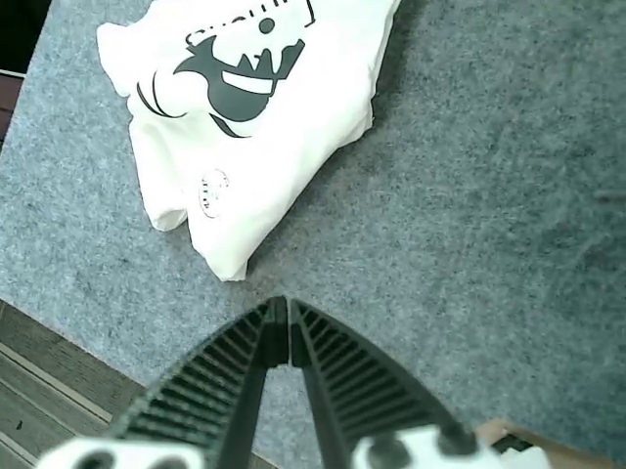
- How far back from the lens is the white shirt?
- It's 22.6 cm away.
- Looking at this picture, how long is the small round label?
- Roughly 2.4 cm.
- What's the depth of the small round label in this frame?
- Roughly 23.2 cm.
